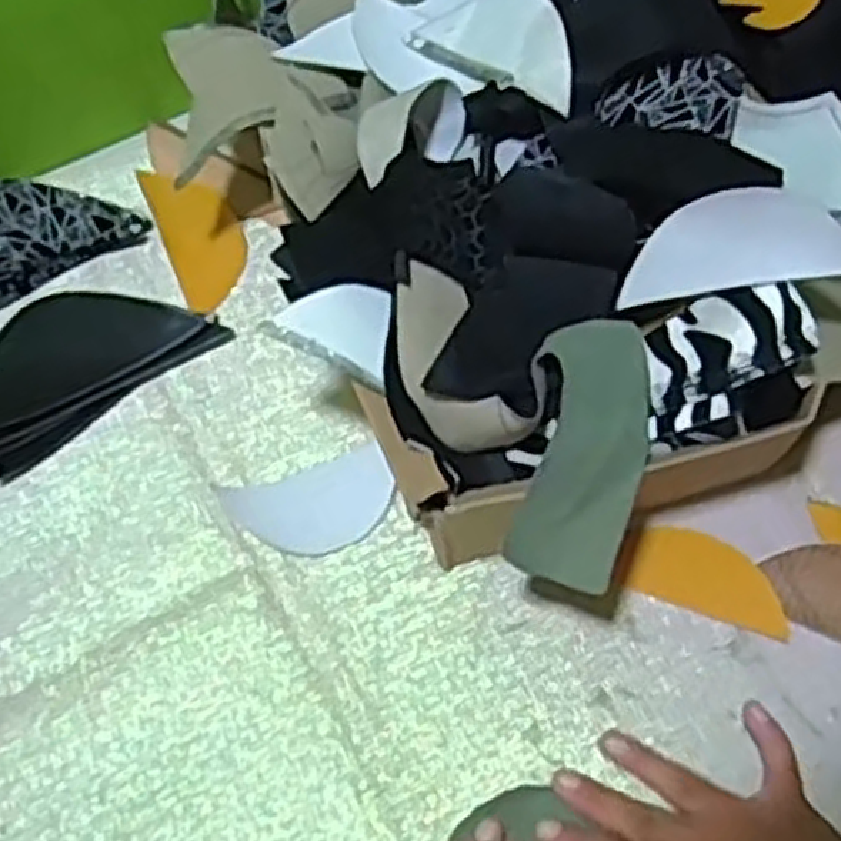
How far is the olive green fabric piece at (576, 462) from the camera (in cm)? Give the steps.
Endpoints: (611, 319), (559, 586)
Actual size ≈ 11.6 cm
Apparent size = √((611 - 559)² + (586 - 319)²) = 272 px
Focal length ≈ 1100 px
Distance from the camera = focal length · actual size / apparent size = 1100 · 11.6 / 272 = 46.9 cm
